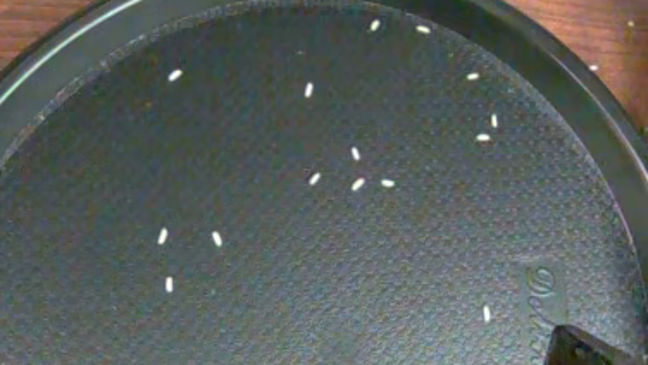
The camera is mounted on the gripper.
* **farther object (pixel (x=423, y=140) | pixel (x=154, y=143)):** pixel (x=423, y=140)
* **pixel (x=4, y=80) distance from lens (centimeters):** 21
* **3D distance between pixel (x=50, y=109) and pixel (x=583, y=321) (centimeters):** 27
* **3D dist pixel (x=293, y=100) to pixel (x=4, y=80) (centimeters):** 12
